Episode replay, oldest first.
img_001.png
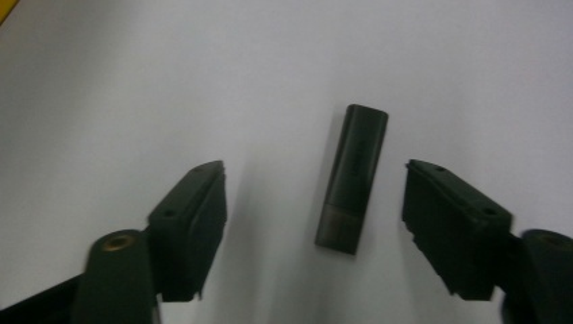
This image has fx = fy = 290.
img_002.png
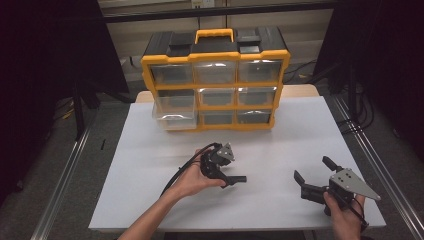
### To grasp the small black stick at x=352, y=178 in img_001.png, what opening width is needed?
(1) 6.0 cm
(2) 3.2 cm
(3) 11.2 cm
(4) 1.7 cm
4

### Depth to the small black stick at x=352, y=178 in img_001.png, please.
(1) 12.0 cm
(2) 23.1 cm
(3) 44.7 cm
1

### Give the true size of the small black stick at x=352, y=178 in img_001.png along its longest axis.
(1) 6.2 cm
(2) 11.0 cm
1

